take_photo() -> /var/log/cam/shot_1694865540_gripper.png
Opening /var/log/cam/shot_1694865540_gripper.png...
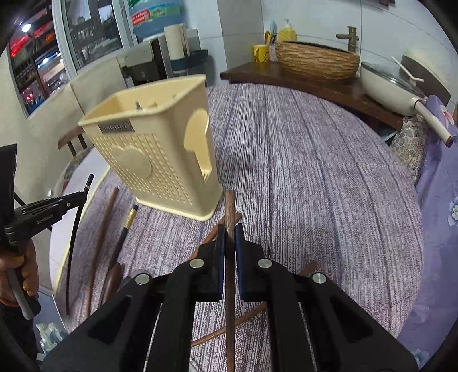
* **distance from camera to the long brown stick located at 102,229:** 22 centimetres
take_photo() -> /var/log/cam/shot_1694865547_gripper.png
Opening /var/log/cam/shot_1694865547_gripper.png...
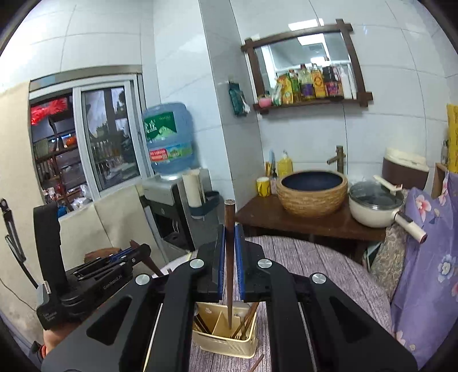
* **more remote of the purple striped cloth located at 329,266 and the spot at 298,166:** the spot at 298,166
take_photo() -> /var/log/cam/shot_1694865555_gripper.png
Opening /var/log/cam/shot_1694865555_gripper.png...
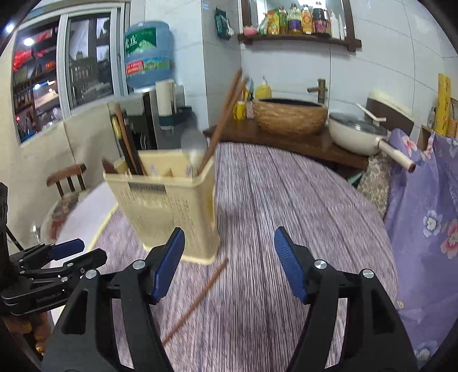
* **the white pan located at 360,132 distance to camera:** 49 centimetres
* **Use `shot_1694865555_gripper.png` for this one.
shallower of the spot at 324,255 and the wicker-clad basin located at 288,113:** the spot at 324,255
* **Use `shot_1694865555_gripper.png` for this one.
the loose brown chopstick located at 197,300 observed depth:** 20 centimetres
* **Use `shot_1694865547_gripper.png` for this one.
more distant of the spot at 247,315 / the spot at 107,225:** the spot at 107,225
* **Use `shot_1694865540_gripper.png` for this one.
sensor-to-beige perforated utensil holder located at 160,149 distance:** 13 centimetres
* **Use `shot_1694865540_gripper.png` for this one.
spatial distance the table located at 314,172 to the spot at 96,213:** 37 centimetres
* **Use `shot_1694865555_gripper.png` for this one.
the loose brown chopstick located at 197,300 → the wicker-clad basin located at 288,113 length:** 69 centimetres
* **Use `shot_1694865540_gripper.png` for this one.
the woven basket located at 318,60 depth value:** 44 centimetres
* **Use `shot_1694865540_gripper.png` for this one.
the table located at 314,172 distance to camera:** 25 centimetres
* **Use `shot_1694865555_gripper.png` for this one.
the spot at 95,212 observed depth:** 35 centimetres
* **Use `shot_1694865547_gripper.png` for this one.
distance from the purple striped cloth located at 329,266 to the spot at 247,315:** 37 centimetres
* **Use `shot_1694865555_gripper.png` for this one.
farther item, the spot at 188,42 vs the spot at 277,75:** the spot at 277,75
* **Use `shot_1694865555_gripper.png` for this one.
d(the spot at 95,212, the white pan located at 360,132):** 87 centimetres
